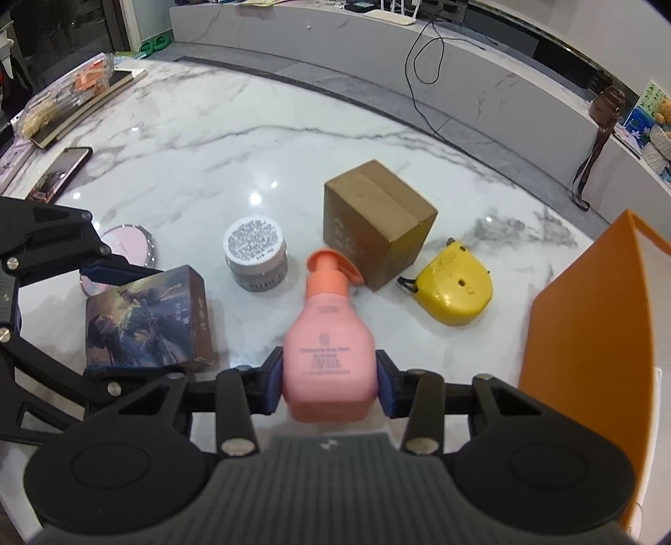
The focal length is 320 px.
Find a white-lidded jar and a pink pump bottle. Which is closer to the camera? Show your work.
White-lidded jar: at (255, 247), depth ≈ 18.9 cm
Pink pump bottle: at (329, 379), depth ≈ 12.0 cm
Depths: 12.0 < 18.9
Answer: pink pump bottle
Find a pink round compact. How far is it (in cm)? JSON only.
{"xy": [129, 241], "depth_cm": 21.1}
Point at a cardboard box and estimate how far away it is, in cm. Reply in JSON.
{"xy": [376, 220], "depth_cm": 17.2}
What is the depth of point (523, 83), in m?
0.77
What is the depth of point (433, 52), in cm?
88.6
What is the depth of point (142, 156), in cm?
28.4
